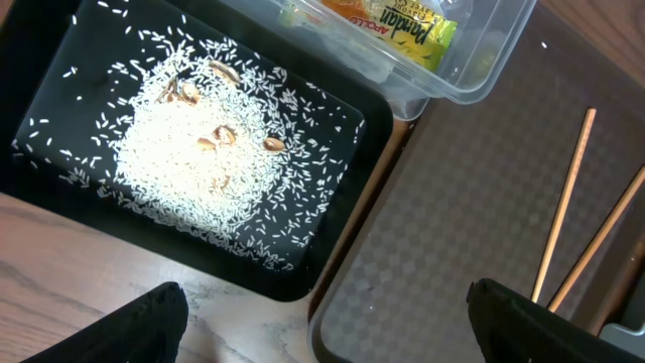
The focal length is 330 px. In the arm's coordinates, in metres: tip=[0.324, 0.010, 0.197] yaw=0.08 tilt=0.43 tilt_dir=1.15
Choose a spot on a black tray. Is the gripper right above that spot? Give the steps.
Black tray: pixel (38, 20)
Going straight down, the gripper lands at: (274, 201)
Gap right in the picture ≈ -0.168 m
Gap up in the picture ≈ 0.136 m
Picture right, in the arm's axes = (cos(yaw), sin(yaw)) = (cos(0.08), sin(0.08)) = (0.997, 0.080)
Picture up, in the arm's axes = (-sin(yaw), cos(yaw)) = (-0.080, 0.997)
Move = gap right × picture right + gap up × picture up = -0.168 × (0.997, 0.080) + 0.136 × (-0.080, 0.997) = (-0.178, 0.122) m
Target = tip + move = (0.324, 0.010) + (-0.178, 0.122) = (0.146, 0.132) m
Length of the move = √((-0.178)² + 0.122²) = 0.216 m
Lined up (within 0.02 m)? 0.216 ≥ 0.02, so no
